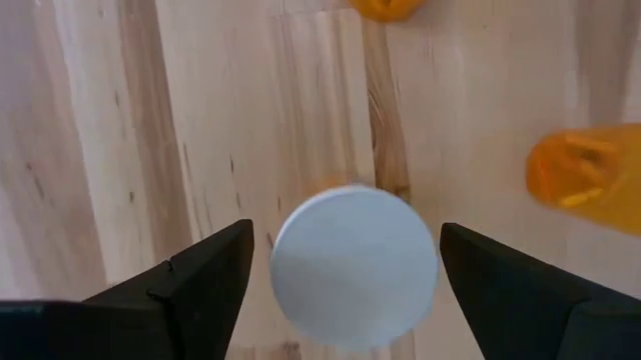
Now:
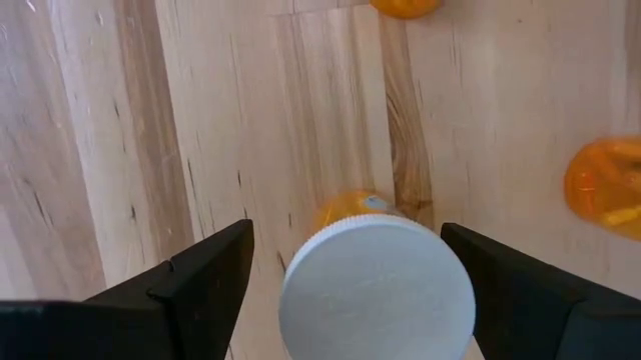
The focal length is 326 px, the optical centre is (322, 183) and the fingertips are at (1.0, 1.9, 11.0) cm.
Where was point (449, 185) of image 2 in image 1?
[424, 173]
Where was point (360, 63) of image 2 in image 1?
[344, 61]
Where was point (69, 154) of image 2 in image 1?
[70, 140]
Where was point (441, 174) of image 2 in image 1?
[417, 163]
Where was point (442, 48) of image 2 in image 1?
[417, 49]
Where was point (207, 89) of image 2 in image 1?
[203, 80]
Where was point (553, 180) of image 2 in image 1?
[515, 168]
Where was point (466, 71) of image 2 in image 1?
[438, 70]
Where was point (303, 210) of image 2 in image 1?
[292, 194]
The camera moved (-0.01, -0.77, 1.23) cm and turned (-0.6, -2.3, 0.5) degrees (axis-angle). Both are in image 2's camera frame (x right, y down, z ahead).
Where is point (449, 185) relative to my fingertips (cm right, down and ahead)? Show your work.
In image 1: (424, 173)
Lens distortion: small
Corrected for the turn = (424, 173) rotated by (0.6, 2.3, -0.5) degrees = (438, 168)
Shift in y = 168 - 185 = -17 px
Pixels from centre = 168 - 183 = -15 px
Depth = (focal length * move down - pixels from centre * move ahead) / shift = (326 * (-0.77) - (-15) * 1.23) / (-17) = (-251.02 - (-18.45)) / (-17) = -232.57 / (-17) = 13.7 cm
Right of the camera = (x - centre x) * depth / focal length = (449 - 322) * 13.7 / 326 = 5.3 cm
Down from the camera = (y - centre y) * depth / focal length = (185 - 183) * 13.7 / 326 = 0.1 cm
Offset = (right, down, depth) - fingertips = (5.3, 0.1, 13.7) - (1.0, 1.9, 11.0) = (4.3, -1.8, 2.7) cm
Between the fingers? no
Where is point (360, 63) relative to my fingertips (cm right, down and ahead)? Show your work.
In image 1: (344, 61)
Lens distortion: small
Corrected for the turn = (344, 61) rotated by (0.6, 2.3, -0.5) degrees = (356, 56)
Shift in y = 56 - 63 = -7 px, too small to triangulate
Depth by eye ~ 12.9 cm
Right of the camera = (x - centre x) * depth / focal length = (360 - 322) * 12.9 / 326 = 1.5 cm
Down from the camera = (y - centre y) * depth / focal length = (63 - 183) * 12.9 / 326 = -4.7 cm
Offset = (right, down, depth) - fingertips = (1.5, -4.7, 12.9) - (1.0, 1.9, 11.0) = (0.5, -6.6, 1.9) cm
Between the fingers? no
